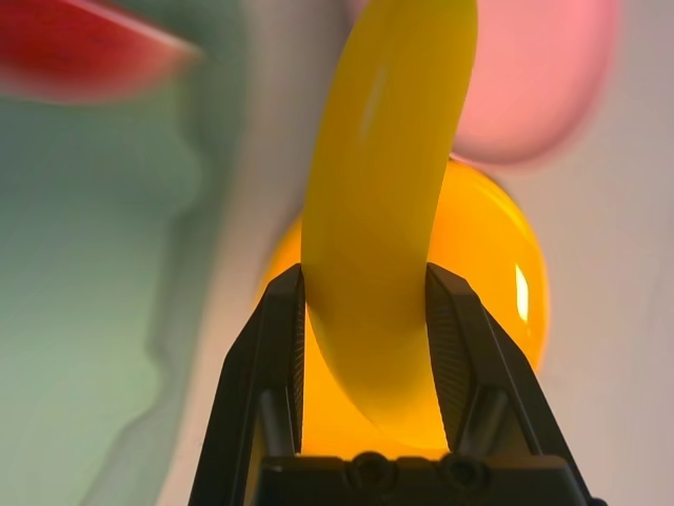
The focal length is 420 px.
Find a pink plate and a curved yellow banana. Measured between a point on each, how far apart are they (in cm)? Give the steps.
Pink plate: pixel (543, 50), depth ≈ 25.6 cm
Curved yellow banana: pixel (401, 79), depth ≈ 9.7 cm
Gap in the image plane ≈ 14.4 cm
Depth gap = 25.6 - 9.7 = 15.9 cm
Total distance = √(gap in the image plane² + depth gap²) = √(14.4² + 15.9²) = 21.5 cm
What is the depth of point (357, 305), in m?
0.120
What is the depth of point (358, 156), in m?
0.103
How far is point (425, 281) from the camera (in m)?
0.123
